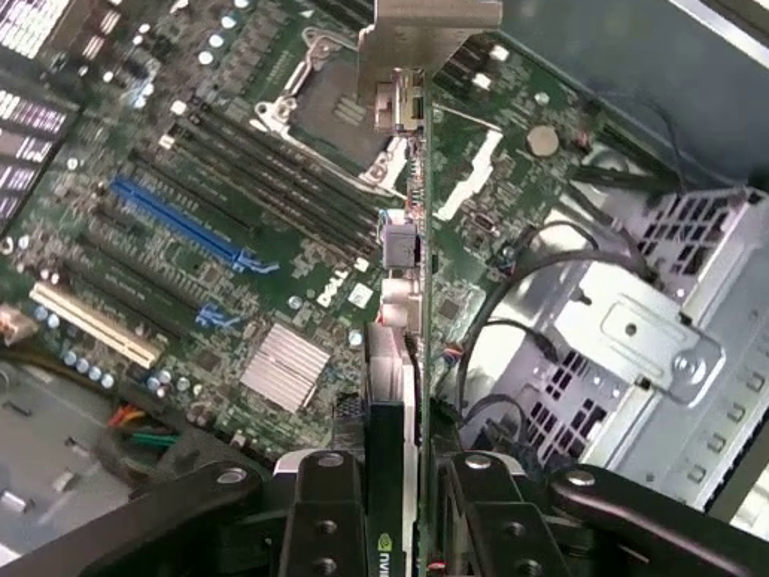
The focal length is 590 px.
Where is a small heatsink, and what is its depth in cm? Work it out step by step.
Pixel: (285, 366)
Edges: (267, 398), (305, 340)
Span in the image = sqrt((305 - 267)^2 + (398 - 340)^2) = 69 px
Real span ≈ 4.4 cm
Depth = focal length * real span / span in the image = 590 * 4.4 / 69 = 37.6 cm
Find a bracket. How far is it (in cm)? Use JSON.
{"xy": [422, 8], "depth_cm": 10.8}
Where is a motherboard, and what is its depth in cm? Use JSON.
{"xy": [233, 172], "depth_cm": 37.0}
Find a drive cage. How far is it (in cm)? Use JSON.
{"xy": [649, 321], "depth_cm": 30.1}
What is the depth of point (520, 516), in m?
0.084
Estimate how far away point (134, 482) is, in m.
0.305
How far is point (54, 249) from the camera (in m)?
0.370
